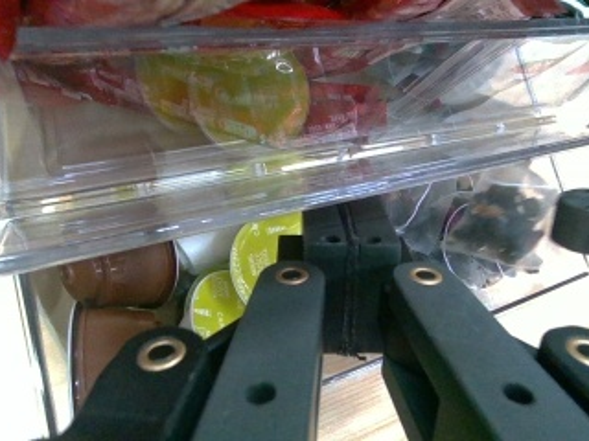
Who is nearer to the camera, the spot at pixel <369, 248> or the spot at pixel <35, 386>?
the spot at pixel <369, 248>

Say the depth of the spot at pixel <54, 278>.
156 mm

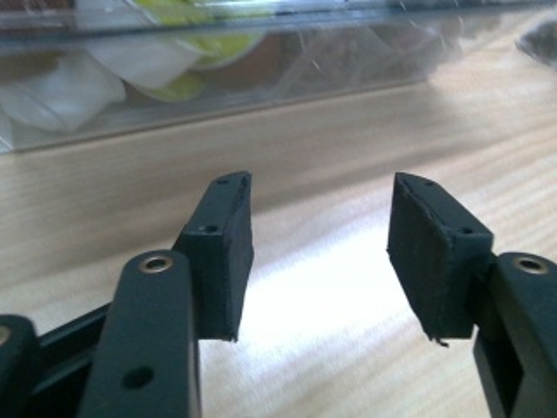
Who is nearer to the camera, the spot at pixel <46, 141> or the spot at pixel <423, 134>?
the spot at pixel <46, 141>

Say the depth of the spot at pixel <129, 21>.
117 mm

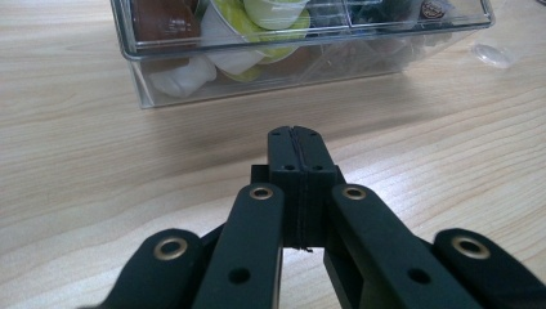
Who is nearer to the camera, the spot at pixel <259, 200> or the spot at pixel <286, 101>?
the spot at pixel <259, 200>

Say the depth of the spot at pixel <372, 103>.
258 mm

